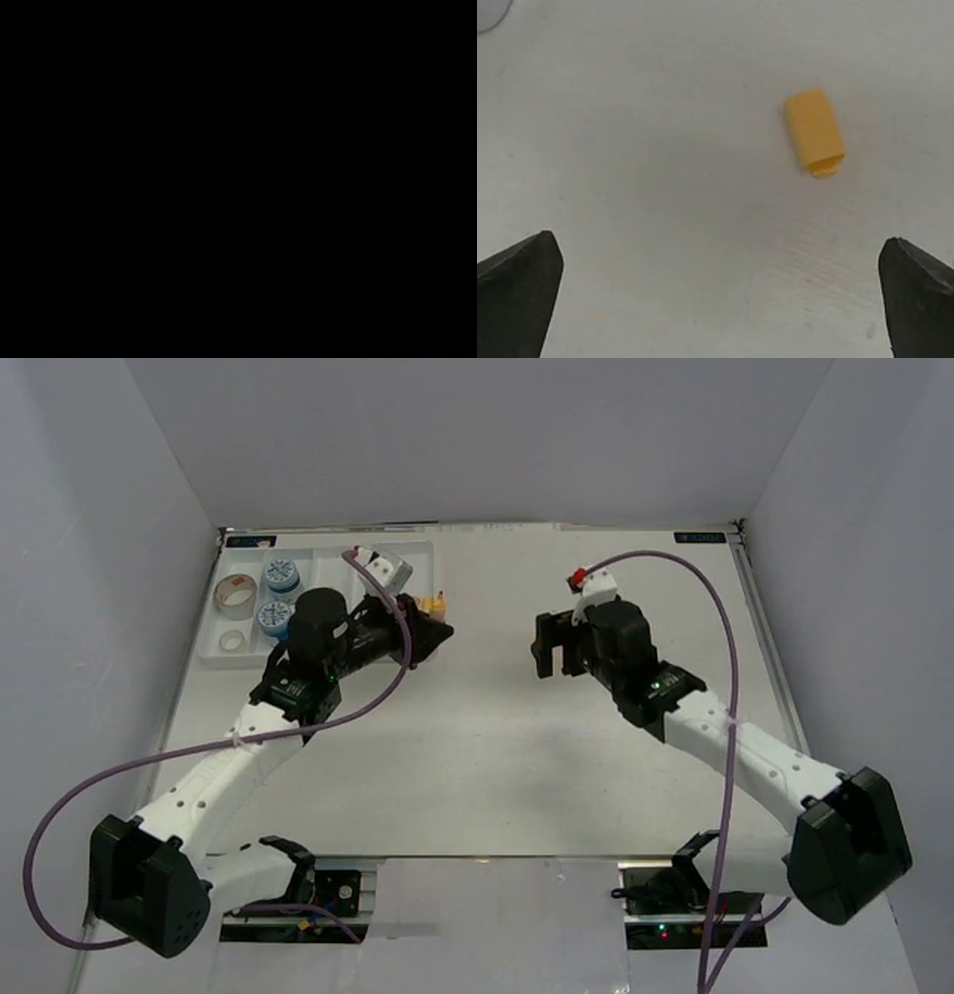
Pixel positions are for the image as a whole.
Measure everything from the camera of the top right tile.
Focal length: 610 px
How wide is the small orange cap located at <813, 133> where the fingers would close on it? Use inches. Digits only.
1
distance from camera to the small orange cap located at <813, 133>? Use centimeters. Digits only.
31
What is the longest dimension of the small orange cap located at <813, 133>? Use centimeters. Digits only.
5
